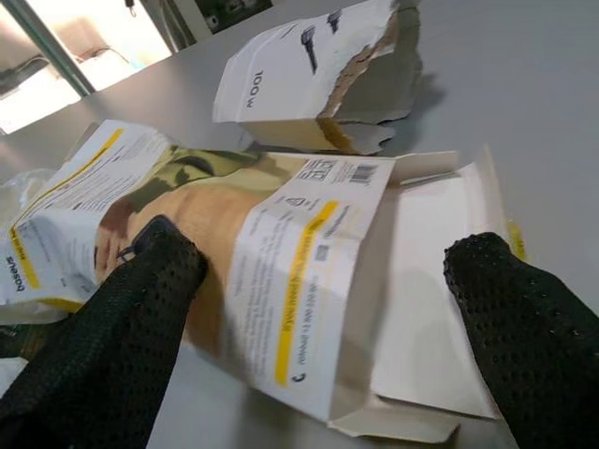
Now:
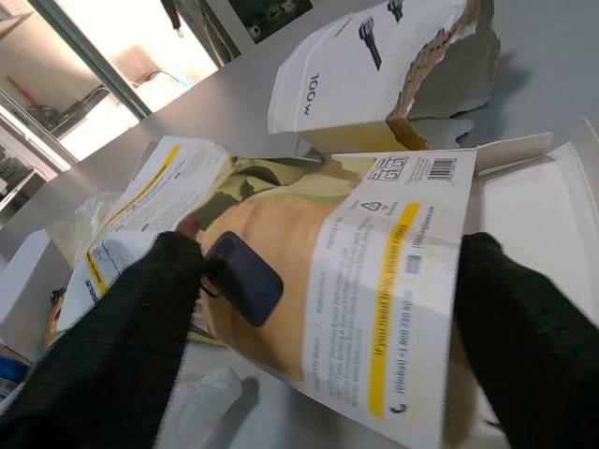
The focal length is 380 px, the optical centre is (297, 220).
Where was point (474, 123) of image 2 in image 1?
[395, 131]
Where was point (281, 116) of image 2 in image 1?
[226, 106]
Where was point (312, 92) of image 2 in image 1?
[255, 86]
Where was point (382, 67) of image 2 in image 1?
[317, 72]
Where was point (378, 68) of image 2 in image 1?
[314, 72]
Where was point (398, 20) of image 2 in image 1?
[334, 32]
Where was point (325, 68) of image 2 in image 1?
[268, 67]
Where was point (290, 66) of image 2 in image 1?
[238, 61]
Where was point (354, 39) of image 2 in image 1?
[296, 44]
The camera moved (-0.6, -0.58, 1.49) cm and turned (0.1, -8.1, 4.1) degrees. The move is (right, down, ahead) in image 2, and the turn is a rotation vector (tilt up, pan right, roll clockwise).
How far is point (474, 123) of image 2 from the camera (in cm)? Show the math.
Same point in image 1: (395, 131)
Lens distortion: small
With the camera's turn undone = (395, 131) rotated by (-0.1, 8.1, -4.1) degrees = (448, 118)
Parallax in x = 448 - 474 = -26 px
Pixels from centre = 448 - 297 = 151 px
Depth = (focal length × move right - pixels from centre × move ahead) / parallax = (380 × (-0.6) - 151 × 1.49) / (-26) = (-228 - 224.99) / (-26) = -452.99 / (-26) = 17.4 cm
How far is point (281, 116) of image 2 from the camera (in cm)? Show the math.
Same point in image 1: (226, 106)
Lens distortion: small
With the camera's turn undone = (226, 106) rotated by (-0.1, 8.1, -4.1) degrees = (273, 112)
Parallax in x = 273 - 281 = -8 px, too small to triangulate
Estimated depth ≈ 19.8 cm
